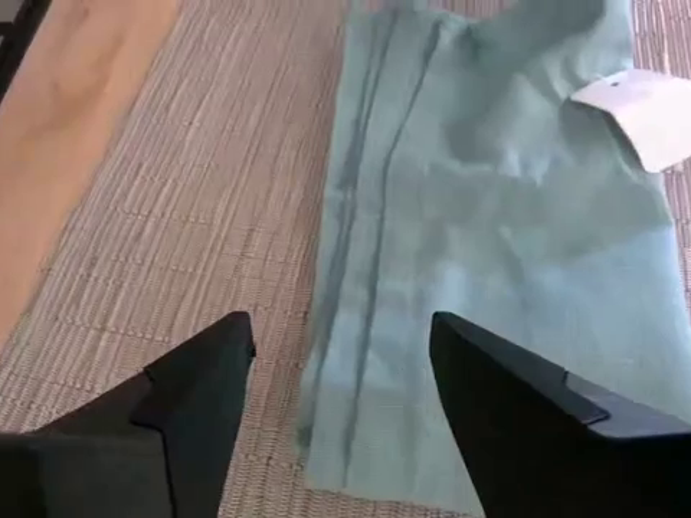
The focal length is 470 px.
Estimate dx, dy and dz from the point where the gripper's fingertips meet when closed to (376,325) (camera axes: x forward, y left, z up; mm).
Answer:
(70, -9, -6)

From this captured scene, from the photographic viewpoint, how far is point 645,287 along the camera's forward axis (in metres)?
0.182

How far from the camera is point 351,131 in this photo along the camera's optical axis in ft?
0.716

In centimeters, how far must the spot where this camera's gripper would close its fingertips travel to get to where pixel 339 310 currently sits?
7.3

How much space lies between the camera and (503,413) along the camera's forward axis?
0.255 ft

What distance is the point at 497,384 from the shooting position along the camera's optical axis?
80 millimetres

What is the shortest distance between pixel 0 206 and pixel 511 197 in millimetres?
239

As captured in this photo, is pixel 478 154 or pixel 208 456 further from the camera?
pixel 478 154

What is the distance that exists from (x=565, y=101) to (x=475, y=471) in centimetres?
17.0

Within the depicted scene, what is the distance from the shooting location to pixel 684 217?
19.8 centimetres

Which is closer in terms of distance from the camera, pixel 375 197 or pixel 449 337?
pixel 449 337

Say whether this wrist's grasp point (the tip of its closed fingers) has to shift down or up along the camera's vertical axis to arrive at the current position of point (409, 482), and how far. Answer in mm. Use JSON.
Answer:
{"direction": "down", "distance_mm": 54}

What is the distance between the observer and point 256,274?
19.4 cm

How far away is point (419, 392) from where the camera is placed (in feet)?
0.550

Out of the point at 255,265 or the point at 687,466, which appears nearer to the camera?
the point at 687,466

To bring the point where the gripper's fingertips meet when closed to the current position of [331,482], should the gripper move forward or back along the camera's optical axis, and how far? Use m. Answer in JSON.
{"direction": "forward", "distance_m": 0.045}

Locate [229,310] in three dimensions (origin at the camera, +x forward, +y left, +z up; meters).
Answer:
(0.188, 0.047, -0.021)

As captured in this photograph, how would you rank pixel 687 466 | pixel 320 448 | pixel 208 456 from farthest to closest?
pixel 320 448
pixel 208 456
pixel 687 466

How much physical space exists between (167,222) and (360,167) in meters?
0.091

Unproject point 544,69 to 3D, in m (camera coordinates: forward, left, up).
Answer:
(0.205, -0.084, 0.080)

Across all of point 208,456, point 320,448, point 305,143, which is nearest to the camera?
point 208,456

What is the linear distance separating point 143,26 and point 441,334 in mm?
268

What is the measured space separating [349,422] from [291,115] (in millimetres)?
148

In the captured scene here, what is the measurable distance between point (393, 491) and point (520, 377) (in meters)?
0.097

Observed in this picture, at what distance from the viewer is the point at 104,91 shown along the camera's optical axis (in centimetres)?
24.8

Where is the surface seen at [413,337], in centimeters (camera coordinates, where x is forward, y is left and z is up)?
(17.6, -2.5, -2.9)

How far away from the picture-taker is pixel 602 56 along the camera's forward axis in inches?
8.03
